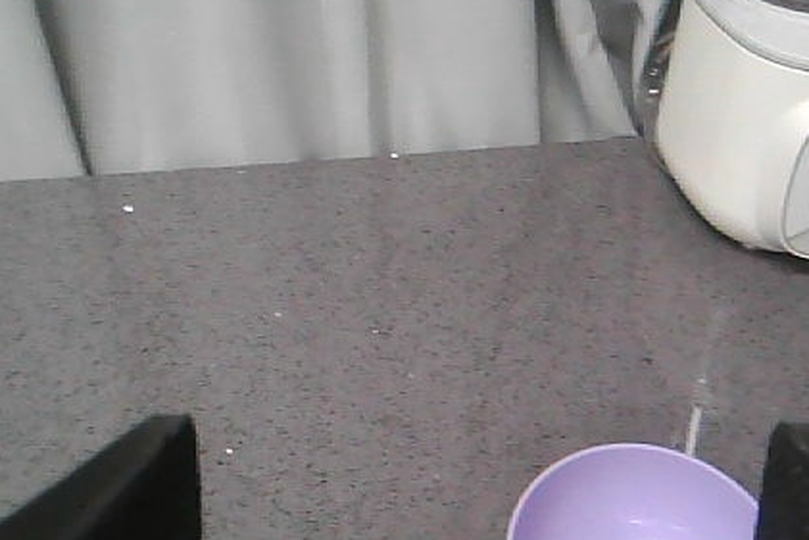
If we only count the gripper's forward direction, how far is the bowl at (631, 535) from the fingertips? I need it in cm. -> 30.8 cm
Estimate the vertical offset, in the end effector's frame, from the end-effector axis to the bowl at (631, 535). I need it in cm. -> Down by 24.8 cm
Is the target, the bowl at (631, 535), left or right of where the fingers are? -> Right
